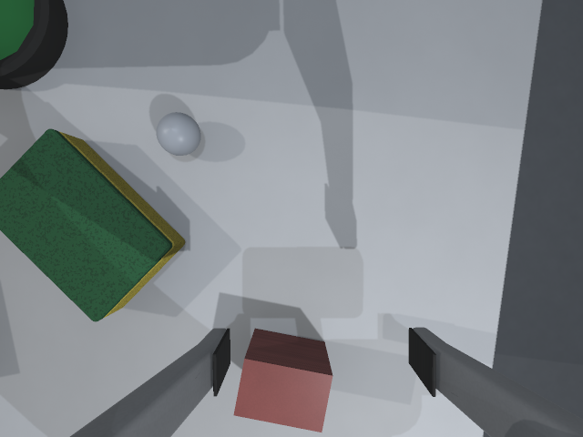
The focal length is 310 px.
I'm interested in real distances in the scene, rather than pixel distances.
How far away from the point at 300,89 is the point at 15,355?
0.276 metres

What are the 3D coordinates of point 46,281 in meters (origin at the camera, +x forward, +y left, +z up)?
(0.223, 0.174, -0.045)

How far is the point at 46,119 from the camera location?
22.1 cm

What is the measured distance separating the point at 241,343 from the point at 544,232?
1.342 m

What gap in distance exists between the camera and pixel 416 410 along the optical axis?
0.727 ft

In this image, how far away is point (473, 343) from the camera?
0.724 feet

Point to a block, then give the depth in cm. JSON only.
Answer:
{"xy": [285, 381], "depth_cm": 17.5}

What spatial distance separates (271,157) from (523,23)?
0.197 m

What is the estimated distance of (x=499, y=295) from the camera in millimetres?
220

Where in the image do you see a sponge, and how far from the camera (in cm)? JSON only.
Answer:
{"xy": [83, 224], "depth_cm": 19.2}

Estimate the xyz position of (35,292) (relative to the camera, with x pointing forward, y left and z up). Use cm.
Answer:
(22.3, 18.1, -5.3)

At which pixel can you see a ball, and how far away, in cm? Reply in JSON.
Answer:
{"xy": [178, 134], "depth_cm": 19.4}

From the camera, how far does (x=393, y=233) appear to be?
0.722ft

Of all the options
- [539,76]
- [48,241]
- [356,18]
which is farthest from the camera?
[539,76]

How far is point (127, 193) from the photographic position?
203 millimetres

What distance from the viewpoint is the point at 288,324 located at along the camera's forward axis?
22.2cm

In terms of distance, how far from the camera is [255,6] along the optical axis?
0.219 m

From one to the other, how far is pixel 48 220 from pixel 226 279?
0.114 metres

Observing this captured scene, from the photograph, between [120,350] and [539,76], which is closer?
[120,350]
